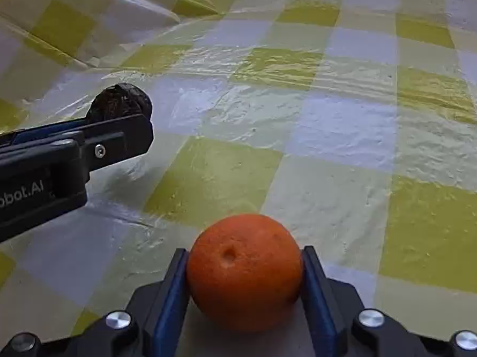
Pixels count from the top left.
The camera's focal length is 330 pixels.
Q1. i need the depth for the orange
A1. 97mm.

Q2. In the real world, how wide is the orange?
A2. 38mm.

